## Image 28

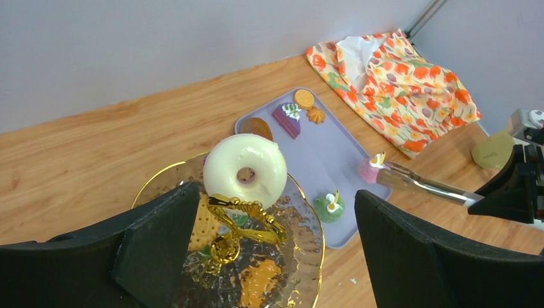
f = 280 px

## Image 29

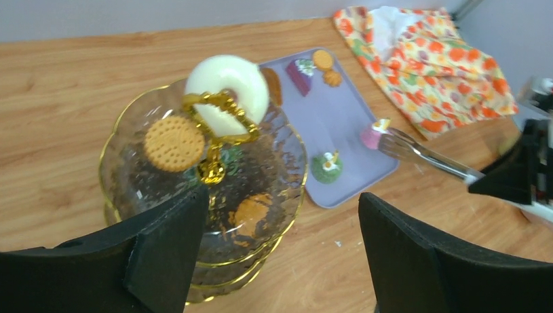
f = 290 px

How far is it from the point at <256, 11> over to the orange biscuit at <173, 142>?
about 45.3 centimeters
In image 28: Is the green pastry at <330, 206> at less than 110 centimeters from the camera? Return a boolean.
true
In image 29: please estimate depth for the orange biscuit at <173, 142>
about 24.2 centimeters
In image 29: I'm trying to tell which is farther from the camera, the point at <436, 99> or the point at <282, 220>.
the point at <436, 99>
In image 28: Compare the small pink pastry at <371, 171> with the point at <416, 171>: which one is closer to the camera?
the small pink pastry at <371, 171>
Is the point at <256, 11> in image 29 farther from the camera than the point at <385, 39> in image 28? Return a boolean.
false
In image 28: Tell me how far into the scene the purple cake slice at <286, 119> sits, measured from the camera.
about 55.5 centimeters
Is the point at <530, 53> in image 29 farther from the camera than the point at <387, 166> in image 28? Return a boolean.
true
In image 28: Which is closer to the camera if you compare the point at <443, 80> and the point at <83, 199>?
the point at <83, 199>
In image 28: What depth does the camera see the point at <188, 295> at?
about 20.1 centimeters
